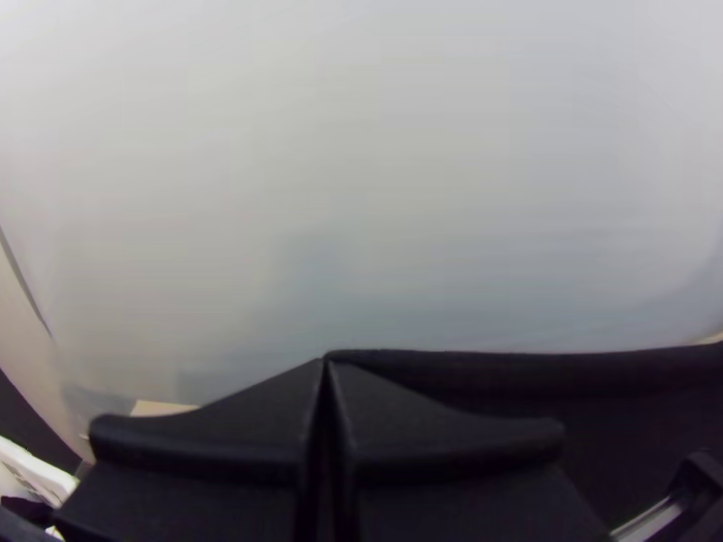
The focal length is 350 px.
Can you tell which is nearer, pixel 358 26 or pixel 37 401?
pixel 358 26

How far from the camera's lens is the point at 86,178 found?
313mm

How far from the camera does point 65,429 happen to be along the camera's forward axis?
0.71 meters

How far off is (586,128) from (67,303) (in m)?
0.76

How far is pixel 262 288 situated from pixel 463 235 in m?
0.23

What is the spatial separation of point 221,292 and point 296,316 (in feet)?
0.31

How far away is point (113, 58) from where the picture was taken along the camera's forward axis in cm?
24.3

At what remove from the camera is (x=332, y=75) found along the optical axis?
268 millimetres

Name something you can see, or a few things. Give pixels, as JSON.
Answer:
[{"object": "shirt", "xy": [670, 402]}]

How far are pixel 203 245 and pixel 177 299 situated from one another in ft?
0.32

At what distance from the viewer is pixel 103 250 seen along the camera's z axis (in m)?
0.36

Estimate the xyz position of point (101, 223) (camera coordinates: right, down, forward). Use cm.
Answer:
(-32.5, -6.3, 34.5)

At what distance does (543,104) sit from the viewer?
0.27 metres

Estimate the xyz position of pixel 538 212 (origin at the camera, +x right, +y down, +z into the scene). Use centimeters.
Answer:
(18.7, -6.1, 32.6)

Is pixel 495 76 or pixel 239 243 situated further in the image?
pixel 239 243

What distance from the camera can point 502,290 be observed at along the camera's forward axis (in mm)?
375

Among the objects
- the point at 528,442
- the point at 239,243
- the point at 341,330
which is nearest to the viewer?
the point at 528,442

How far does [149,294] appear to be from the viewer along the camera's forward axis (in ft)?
1.30
